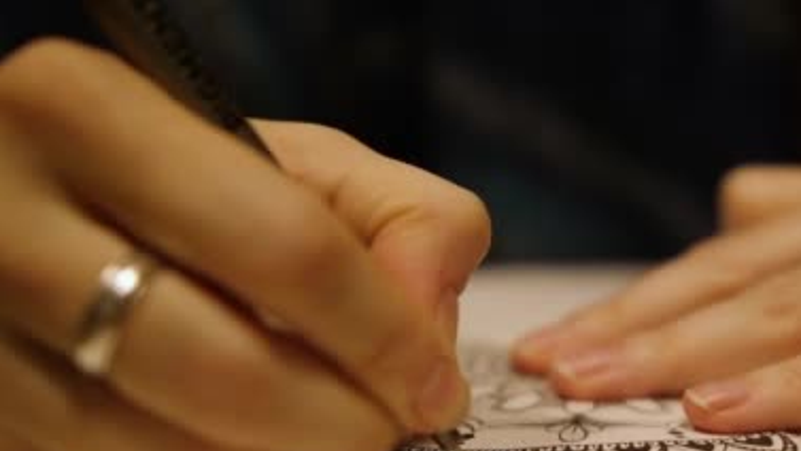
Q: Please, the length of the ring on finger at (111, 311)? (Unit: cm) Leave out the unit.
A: 1.9
